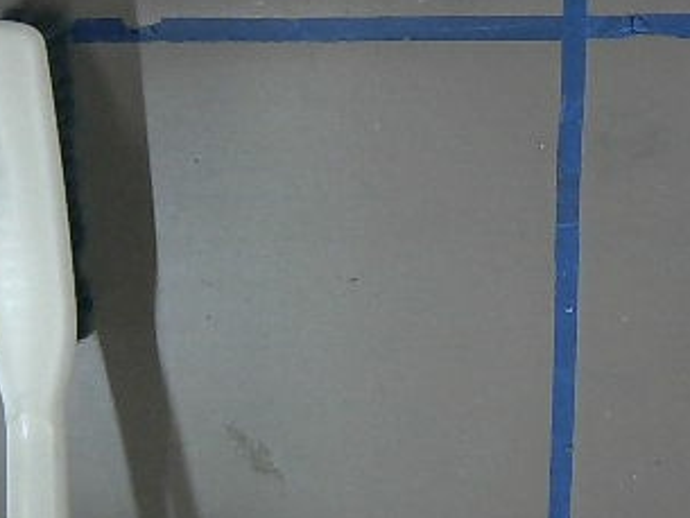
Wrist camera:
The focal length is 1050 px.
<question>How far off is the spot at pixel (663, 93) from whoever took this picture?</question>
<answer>44.0 centimeters</answer>
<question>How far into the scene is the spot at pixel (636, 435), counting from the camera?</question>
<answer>47.7 centimeters</answer>
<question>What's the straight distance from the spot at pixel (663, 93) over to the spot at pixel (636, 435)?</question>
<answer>15.5 centimeters</answer>
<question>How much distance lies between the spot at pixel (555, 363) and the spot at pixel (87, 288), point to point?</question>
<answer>21.3 centimeters</answer>
